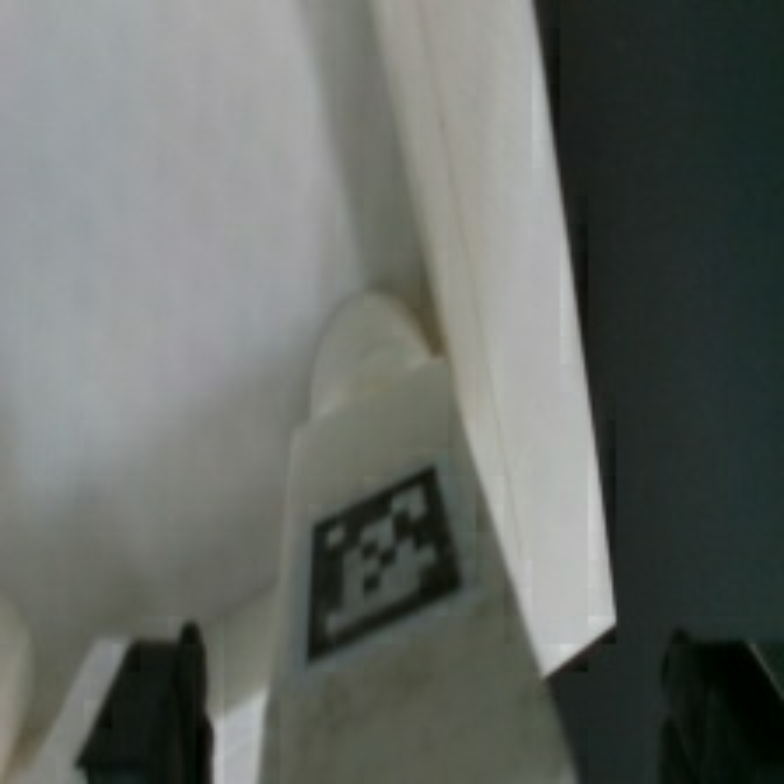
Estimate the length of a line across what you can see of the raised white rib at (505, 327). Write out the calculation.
Real span ≈ 2.9 cm
Edges: (446, 340), (577, 313)
Span in pixels = √((577 − 446)² + (340 − 313)²) = 134 px
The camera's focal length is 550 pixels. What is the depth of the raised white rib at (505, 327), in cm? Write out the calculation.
Distance = focal length × real span ÷ span in pixels = 550 × 2.9 ÷ 134 = 11.9 cm
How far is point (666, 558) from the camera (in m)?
0.171
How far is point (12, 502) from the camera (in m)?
0.137
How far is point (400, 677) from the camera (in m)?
0.065
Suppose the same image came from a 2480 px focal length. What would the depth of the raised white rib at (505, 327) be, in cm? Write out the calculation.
Distance = focal length × real span ÷ span in pixels = 2480 × 2.9 ÷ 134 = 53.7 cm
